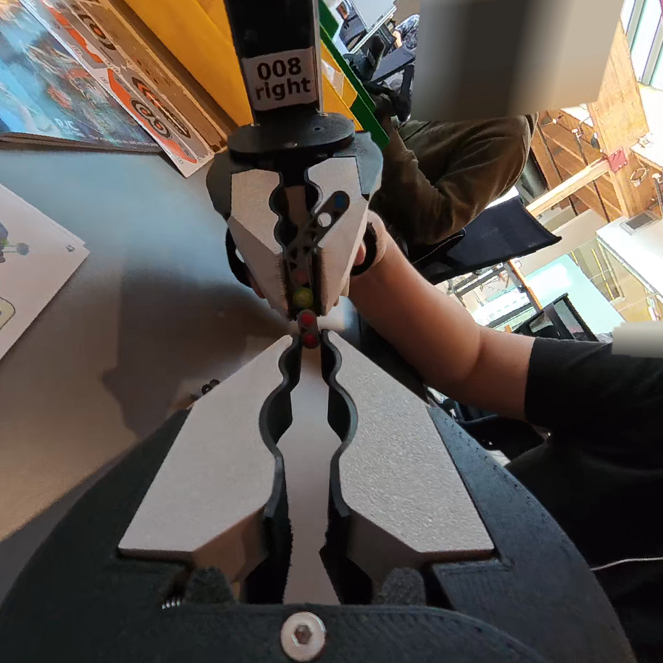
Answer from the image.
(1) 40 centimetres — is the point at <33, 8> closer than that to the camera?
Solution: Yep
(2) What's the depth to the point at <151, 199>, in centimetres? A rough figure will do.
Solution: 25 centimetres
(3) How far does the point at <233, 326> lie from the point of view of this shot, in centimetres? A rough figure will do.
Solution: 25 centimetres
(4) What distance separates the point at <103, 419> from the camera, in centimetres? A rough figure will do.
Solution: 15 centimetres
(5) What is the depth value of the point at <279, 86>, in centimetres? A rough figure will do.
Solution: 23 centimetres
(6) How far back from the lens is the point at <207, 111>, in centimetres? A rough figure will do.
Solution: 40 centimetres
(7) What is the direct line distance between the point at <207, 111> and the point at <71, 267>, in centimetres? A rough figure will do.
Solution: 29 centimetres
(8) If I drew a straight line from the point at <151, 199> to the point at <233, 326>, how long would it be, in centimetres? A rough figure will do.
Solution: 10 centimetres
